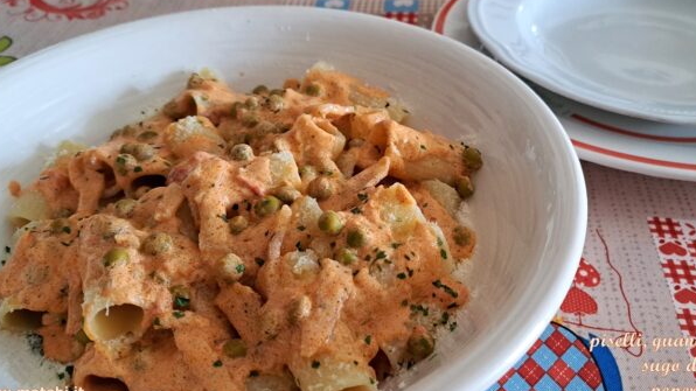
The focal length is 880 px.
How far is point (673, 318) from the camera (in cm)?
33.5
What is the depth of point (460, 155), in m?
0.352
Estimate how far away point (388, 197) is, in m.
0.309
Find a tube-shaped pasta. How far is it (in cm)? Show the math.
Pixel: (112, 281)
Opposite edges: (104, 216), (118, 337)
Size in pixels = sqrt((118 - 104)^2 + (337 - 216)^2) = 122 px
Real size: about 3.9 cm
Depth = focal length * real size / size in pixels = 880 * 3.9 / 122 = 28.1 cm
